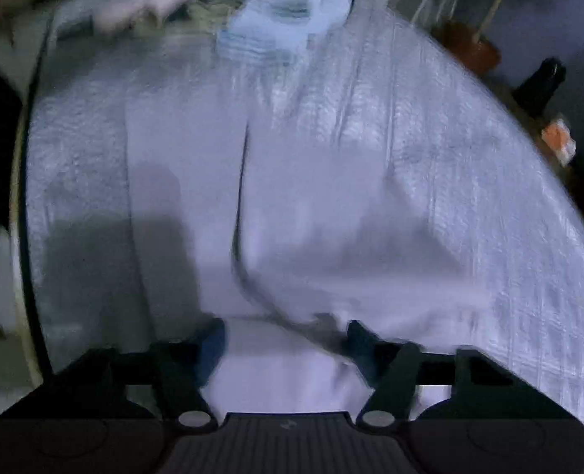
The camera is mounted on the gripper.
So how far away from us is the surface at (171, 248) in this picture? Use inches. about 7.6 in
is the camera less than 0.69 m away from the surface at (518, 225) yes
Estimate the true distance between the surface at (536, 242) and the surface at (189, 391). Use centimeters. about 37.7 cm
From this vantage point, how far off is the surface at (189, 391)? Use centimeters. about 6.4 cm
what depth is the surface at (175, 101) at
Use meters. about 0.257 m
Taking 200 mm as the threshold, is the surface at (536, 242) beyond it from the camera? yes
